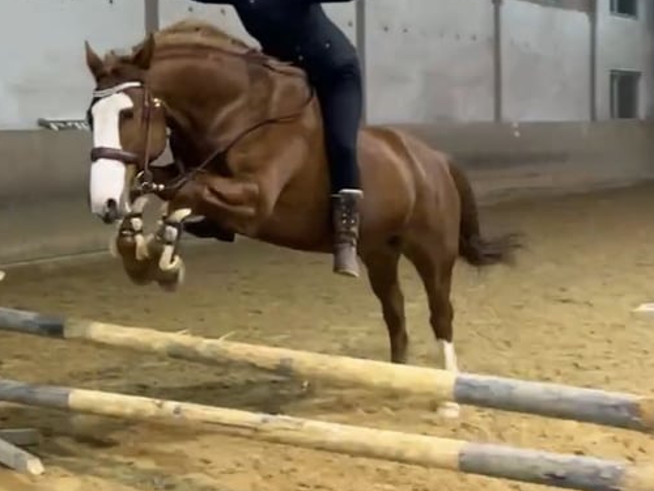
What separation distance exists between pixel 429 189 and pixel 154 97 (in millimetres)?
1194

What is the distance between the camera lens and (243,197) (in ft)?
9.19

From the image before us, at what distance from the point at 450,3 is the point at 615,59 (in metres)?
4.68

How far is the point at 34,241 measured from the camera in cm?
747

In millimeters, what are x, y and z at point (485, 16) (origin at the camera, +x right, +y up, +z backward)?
(2067, 2975, -13360)

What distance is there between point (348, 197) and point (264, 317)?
240 centimetres

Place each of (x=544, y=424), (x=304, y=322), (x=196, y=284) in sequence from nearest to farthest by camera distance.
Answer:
(x=544, y=424)
(x=304, y=322)
(x=196, y=284)

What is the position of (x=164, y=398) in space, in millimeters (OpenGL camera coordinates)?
(-577, -541, -3703)

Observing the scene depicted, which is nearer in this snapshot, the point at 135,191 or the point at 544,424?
the point at 135,191

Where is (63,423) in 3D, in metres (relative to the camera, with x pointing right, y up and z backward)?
(-0.83, -0.56, -3.32)

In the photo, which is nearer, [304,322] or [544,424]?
[544,424]

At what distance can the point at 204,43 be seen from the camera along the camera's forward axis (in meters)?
2.88

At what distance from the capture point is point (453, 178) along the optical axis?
3811 millimetres

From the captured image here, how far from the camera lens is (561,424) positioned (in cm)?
324

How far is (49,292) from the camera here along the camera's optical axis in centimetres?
616

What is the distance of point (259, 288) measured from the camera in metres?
6.31

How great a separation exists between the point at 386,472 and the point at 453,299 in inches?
125

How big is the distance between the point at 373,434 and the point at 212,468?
77 cm

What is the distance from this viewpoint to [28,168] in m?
7.42

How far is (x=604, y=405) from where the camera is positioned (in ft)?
6.75

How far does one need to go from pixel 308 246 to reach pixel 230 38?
669mm

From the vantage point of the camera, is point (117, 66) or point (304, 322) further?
point (304, 322)

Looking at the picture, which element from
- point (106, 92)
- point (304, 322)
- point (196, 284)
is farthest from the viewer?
point (196, 284)
